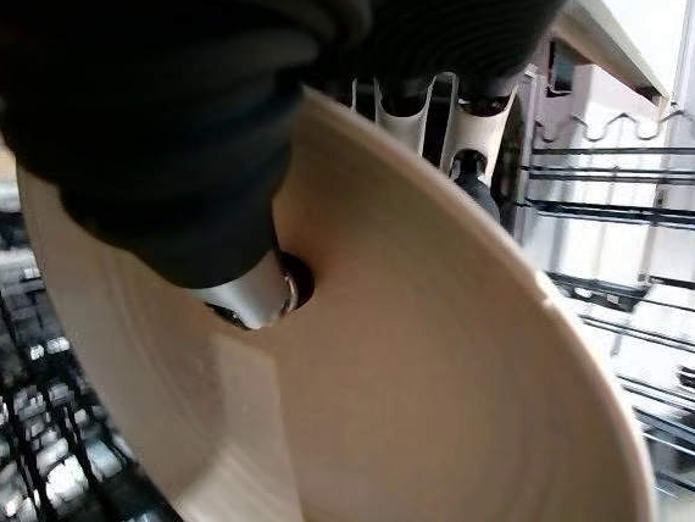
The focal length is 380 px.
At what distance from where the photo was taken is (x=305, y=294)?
0.369 ft

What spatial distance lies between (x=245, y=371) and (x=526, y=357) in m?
0.104

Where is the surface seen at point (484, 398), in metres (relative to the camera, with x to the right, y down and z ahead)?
(0.035, 0.035, 0.097)

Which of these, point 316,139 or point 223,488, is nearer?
point 316,139

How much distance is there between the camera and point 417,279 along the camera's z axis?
9.1 cm

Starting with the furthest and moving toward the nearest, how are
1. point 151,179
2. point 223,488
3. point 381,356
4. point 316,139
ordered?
point 223,488, point 381,356, point 316,139, point 151,179

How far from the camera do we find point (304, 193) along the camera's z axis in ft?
0.317

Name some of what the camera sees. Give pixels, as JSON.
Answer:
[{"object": "cream plate", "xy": [444, 428]}]

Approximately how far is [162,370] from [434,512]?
0.118 metres

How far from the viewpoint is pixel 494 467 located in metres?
0.104

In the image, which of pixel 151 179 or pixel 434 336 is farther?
pixel 434 336

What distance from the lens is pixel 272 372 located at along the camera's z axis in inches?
5.60

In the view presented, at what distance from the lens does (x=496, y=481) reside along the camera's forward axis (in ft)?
0.344

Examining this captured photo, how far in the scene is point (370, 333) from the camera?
11.0 centimetres

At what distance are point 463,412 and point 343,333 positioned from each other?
0.040 m

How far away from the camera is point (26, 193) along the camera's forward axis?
12.8 centimetres

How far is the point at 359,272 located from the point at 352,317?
0.016 m

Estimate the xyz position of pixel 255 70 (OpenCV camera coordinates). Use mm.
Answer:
(-12, -25, 52)
